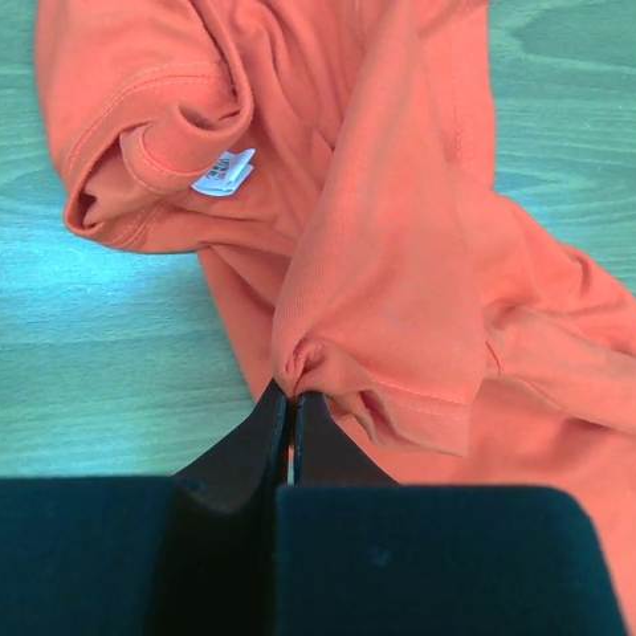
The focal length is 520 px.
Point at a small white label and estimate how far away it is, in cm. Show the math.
Pixel: (221, 182)
Endpoints: (207, 195), (252, 148)
Size in pixels = √((252 − 207)² + (195 − 148)²) = 65 px
Physical size ≈ 2.8 cm
Distance = focal length × physical size ÷ size in pixels = 520 × 2.8 ÷ 65 = 22.4 cm
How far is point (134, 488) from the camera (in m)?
0.034
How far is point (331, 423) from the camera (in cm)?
10.6
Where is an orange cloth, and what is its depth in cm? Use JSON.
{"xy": [477, 354], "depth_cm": 19.0}
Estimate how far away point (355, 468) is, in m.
0.083
